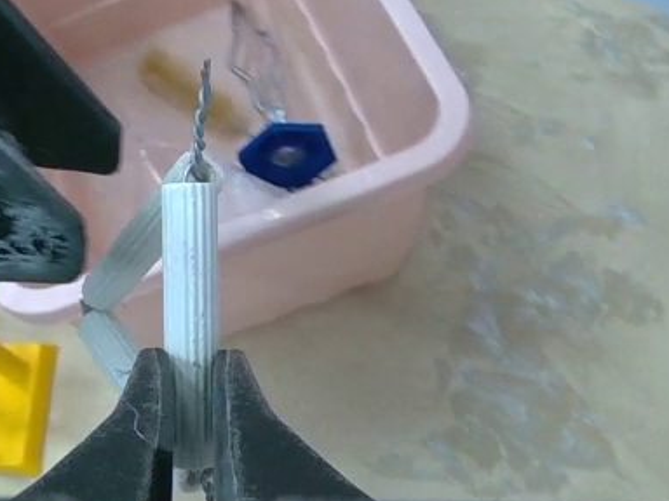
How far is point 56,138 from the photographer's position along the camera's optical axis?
0.18 metres

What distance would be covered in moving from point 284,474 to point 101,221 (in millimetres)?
413

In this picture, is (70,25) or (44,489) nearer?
(44,489)

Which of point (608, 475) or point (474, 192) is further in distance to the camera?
point (474, 192)

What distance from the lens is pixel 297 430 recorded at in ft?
1.33

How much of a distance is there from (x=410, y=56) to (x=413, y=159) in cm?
5.2

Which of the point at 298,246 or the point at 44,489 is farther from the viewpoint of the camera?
the point at 298,246

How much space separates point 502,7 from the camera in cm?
52.6

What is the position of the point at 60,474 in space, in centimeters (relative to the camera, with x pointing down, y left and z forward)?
(2.6, 3.1, 8.1)

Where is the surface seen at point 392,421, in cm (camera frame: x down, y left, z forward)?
(9.0, -2.9, 40.4)

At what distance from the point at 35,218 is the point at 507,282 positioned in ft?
1.12

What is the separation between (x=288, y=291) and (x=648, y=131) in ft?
0.77

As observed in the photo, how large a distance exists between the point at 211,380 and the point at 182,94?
40.8 cm

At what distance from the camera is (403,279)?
442 millimetres

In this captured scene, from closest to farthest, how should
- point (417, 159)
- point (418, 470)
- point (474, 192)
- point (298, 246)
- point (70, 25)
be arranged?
point (417, 159)
point (298, 246)
point (418, 470)
point (474, 192)
point (70, 25)

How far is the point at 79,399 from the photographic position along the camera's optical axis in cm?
41.9

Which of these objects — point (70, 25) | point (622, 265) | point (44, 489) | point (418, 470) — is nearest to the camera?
point (44, 489)

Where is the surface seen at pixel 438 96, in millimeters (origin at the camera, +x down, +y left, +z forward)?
(-61, -40, 318)

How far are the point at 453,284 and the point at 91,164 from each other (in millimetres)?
286

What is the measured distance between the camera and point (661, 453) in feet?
1.28

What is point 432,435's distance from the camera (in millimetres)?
400

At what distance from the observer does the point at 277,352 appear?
426 mm

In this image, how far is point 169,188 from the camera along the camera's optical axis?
0.459ft
